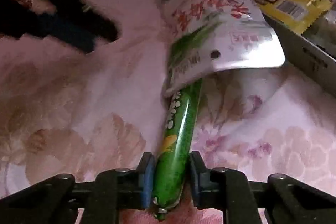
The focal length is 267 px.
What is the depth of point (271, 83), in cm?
19.8
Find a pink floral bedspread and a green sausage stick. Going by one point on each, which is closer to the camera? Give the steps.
Pink floral bedspread: at (54, 120), depth ~ 19.7 cm
Green sausage stick: at (177, 152), depth ~ 13.4 cm
Compare the depths: 13.4 < 19.7
Closer to the camera: green sausage stick
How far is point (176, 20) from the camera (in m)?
0.22
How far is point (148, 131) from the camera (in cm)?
18.7
